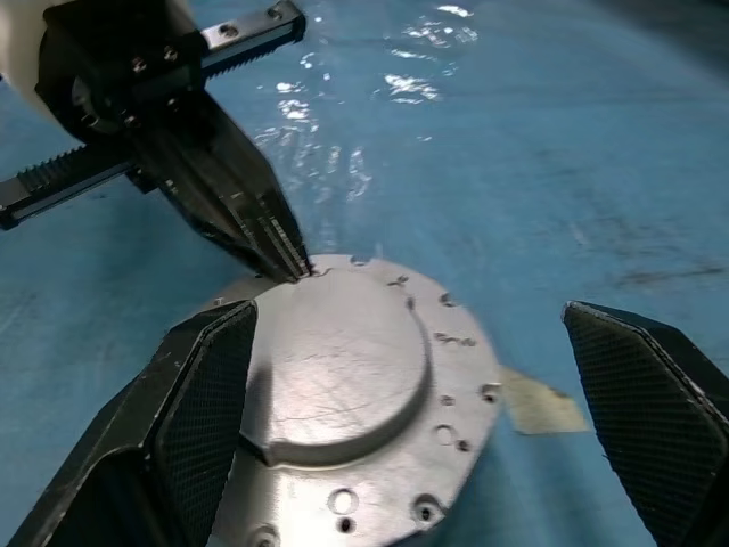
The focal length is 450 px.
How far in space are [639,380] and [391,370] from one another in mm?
52

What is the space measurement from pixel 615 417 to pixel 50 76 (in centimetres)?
17.1

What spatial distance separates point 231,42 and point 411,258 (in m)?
0.115

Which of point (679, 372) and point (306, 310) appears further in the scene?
point (306, 310)

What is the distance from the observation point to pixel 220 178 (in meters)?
0.137

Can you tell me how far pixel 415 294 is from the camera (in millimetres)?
135

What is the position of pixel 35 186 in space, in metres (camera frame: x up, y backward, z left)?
(0.027, -0.133, 0.099)

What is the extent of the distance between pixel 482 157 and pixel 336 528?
0.241 metres

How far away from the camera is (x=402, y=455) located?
9.9 centimetres

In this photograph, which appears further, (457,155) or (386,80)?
(386,80)

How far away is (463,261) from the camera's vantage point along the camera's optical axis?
210 millimetres

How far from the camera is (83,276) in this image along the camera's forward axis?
0.193 meters

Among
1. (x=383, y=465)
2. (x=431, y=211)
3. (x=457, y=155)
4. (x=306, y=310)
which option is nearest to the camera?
(x=383, y=465)

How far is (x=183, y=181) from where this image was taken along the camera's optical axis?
13.5 centimetres

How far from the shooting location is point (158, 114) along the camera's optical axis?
13.9 centimetres

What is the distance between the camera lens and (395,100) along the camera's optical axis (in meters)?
0.331

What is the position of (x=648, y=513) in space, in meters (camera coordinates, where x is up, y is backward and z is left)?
(-0.039, -0.074, -0.048)

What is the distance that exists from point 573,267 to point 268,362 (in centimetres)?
16.0

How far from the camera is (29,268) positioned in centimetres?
19.5

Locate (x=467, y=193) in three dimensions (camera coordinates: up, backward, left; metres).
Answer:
(0.046, -0.250, -0.059)

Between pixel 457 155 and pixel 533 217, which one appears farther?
pixel 457 155

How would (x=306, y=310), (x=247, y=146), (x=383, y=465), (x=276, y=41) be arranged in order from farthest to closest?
(x=276, y=41) > (x=247, y=146) > (x=306, y=310) > (x=383, y=465)

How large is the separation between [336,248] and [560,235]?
0.114 m
